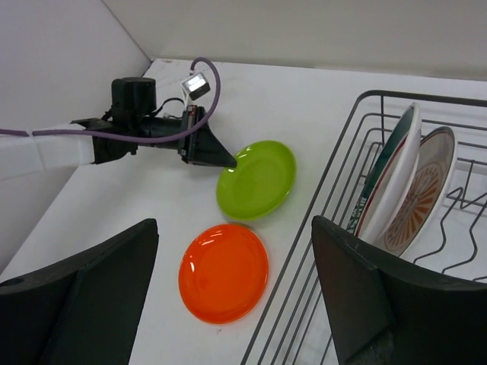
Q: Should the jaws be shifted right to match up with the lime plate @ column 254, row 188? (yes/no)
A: yes
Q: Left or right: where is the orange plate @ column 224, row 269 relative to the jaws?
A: left
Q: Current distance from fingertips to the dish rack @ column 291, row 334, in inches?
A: about 12.4 in
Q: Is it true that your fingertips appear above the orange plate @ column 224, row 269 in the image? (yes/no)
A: yes
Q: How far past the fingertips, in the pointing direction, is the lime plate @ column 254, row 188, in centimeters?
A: about 24.9 cm
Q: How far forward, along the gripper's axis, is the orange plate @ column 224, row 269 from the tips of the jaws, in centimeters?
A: about 12.0 cm
